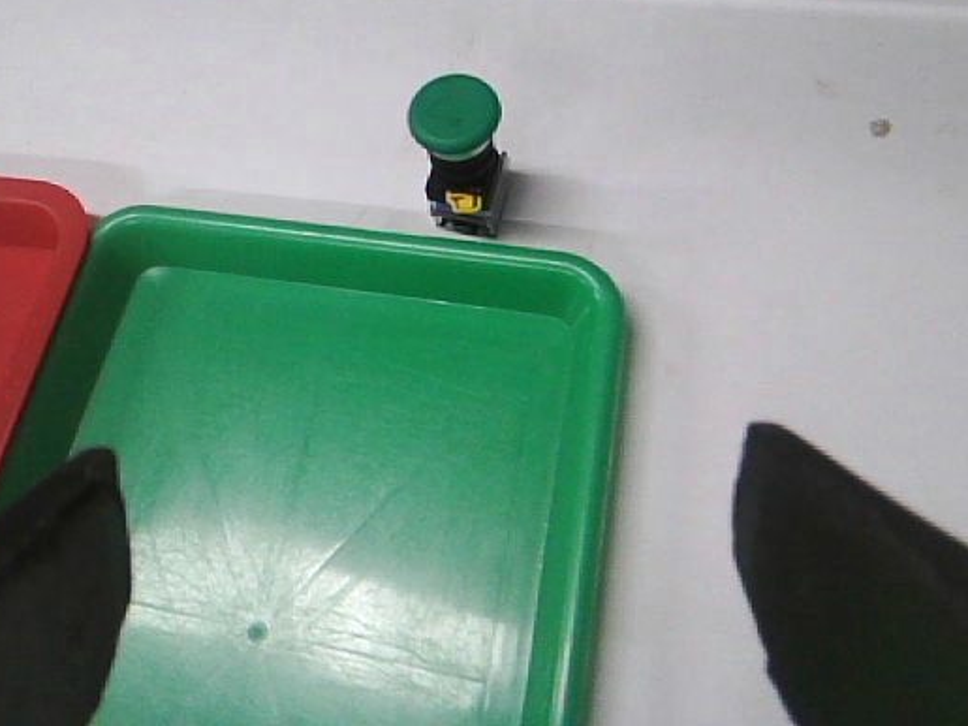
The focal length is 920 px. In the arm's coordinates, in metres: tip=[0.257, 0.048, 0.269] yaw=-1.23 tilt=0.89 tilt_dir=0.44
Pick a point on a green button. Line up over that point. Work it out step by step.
Green button: at (453, 110)
Going straight down, the gripper lands at: (538, 688)
Offset right in the picture ≈ -0.014 m
Offset up in the picture ≈ 0.206 m
Picture right, in the arm's axes = (cos(yaw), sin(yaw)) = (cos(-1.23), sin(-1.23)) = (0.334, -0.942)
Picture up, in the arm's axes = (-sin(yaw), cos(yaw)) = (0.942, 0.334)
Move = offset right × picture right + offset up × picture up = -0.014 × (0.334, -0.942) + 0.206 × (0.942, 0.334) = (0.189, 0.082) m
Target = tip + move = (0.257, 0.048) + (0.189, 0.082) = (0.446, 0.130) m
Distance to move = √(0.189² + 0.082²) = 0.206 m
Lined up before the move (within 0.02 m)? 0.206 ≥ 0.02, so no
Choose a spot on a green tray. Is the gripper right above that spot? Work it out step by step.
Green tray: at (358, 424)
Going straight down, the gripper lands at: (538, 688)
Offset right in the picture ≈ -0.069 m
Offset up in the picture ≈ 0.104 m
Picture right, in the arm's axes = (cos(yaw), sin(yaw)) = (cos(-1.23), sin(-1.23)) = (0.334, -0.942)
Picture up, in the arm's axes = (-sin(yaw), cos(yaw)) = (0.942, 0.334)
Move = offset right × picture right + offset up × picture up = -0.069 × (0.334, -0.942) + 0.104 × (0.942, 0.334) = (0.075, 0.100) m
Target = tip + move = (0.257, 0.048) + (0.075, 0.100) = (0.332, 0.148) m
Distance to move = √(0.075² + 0.100²) = 0.125 m
Lined up (within 0.02 m)? 0.125 ≥ 0.02, so no
